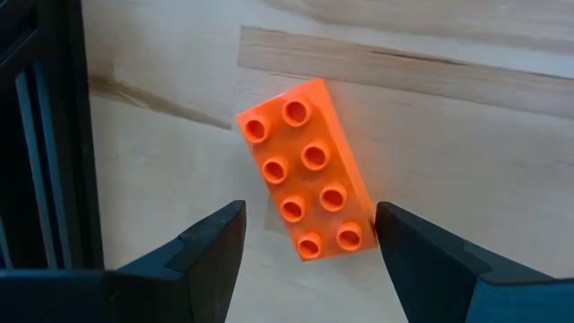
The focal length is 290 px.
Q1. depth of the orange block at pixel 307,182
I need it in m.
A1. roughly 0.102 meters

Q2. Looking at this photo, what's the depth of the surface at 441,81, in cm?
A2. roughly 10.1 centimeters

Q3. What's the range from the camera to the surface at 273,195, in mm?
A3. roughly 107 millimeters

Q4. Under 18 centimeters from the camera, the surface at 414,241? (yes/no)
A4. yes

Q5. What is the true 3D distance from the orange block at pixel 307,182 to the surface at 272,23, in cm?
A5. roughly 6.4 centimeters

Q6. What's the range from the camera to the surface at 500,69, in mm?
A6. roughly 95 millimeters

